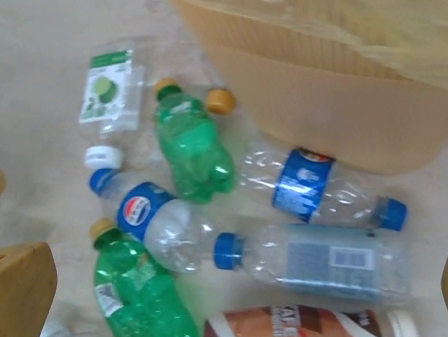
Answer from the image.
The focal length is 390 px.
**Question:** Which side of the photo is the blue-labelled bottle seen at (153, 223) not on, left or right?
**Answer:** right

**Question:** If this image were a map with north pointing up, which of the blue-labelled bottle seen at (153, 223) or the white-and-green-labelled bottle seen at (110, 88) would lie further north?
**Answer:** the white-and-green-labelled bottle

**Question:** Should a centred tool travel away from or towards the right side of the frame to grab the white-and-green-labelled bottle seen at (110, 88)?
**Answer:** away from

